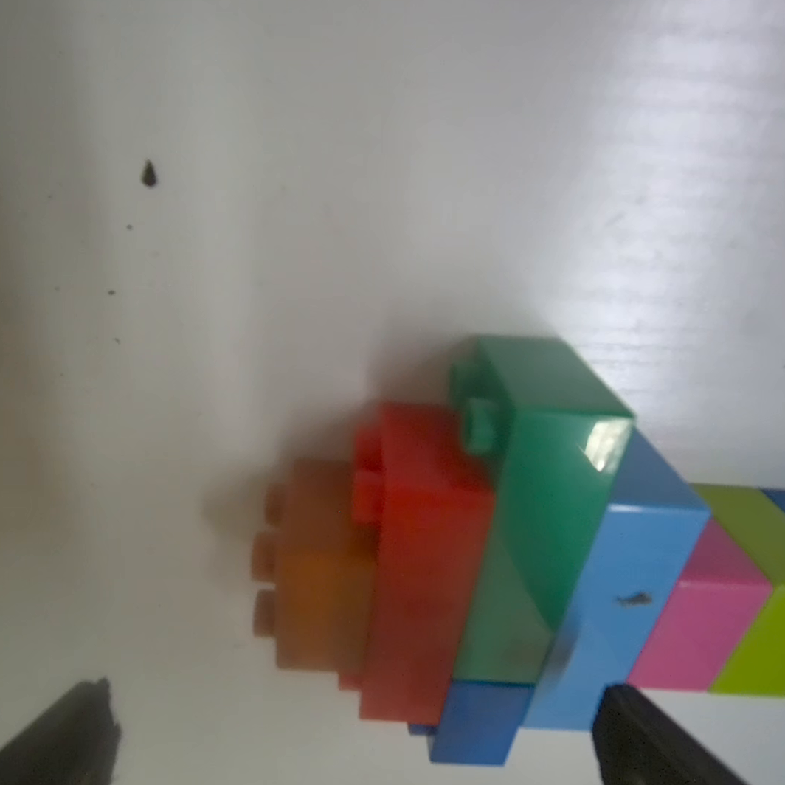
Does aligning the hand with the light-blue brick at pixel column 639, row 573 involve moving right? Yes
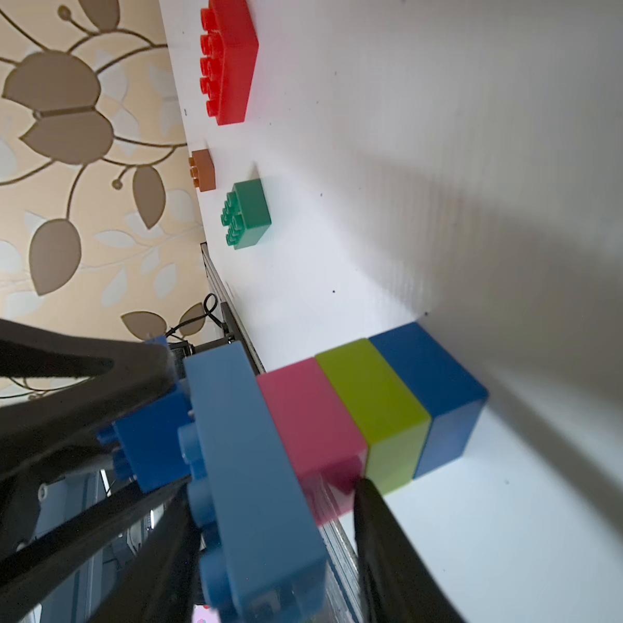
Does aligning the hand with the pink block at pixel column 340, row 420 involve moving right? Yes
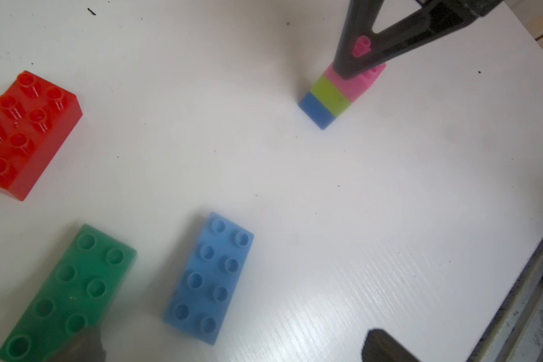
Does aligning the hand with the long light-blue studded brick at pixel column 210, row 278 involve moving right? No
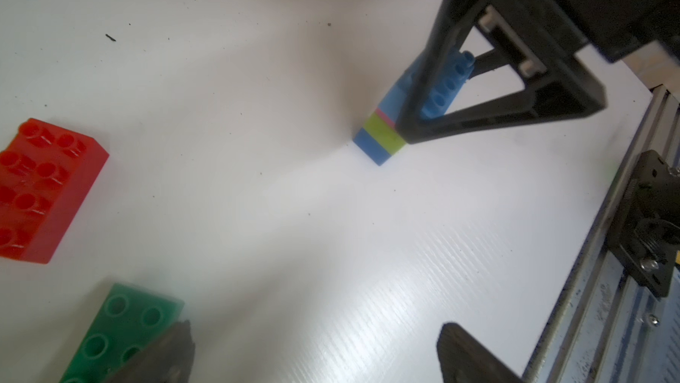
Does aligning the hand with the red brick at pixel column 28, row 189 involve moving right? No
